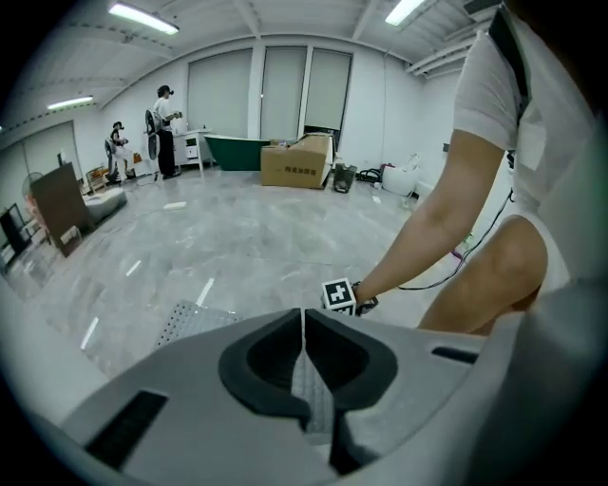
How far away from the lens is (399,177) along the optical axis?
2191 millimetres

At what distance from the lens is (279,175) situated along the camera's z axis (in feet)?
5.252

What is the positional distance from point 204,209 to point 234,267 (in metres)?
0.785

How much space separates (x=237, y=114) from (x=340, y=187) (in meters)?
2.739

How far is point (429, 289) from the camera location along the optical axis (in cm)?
66.4

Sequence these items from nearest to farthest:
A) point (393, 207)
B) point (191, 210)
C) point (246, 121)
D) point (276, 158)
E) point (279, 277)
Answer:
point (279, 277)
point (191, 210)
point (276, 158)
point (393, 207)
point (246, 121)

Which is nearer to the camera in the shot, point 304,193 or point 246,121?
point 304,193

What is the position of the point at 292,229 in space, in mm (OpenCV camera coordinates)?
(-75, -78, 973)

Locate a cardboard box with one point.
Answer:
[296, 162]

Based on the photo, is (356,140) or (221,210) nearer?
(221,210)

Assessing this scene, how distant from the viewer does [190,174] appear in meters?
2.141

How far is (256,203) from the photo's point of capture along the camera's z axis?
124.8 cm

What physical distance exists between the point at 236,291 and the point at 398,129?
387.8cm

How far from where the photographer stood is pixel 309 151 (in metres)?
1.429

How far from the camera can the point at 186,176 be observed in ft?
6.726

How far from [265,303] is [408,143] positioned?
152.98 inches

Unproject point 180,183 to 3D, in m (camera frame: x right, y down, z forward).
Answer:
(-1.853, -0.860, 1.677)

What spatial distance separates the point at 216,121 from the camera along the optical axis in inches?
89.98
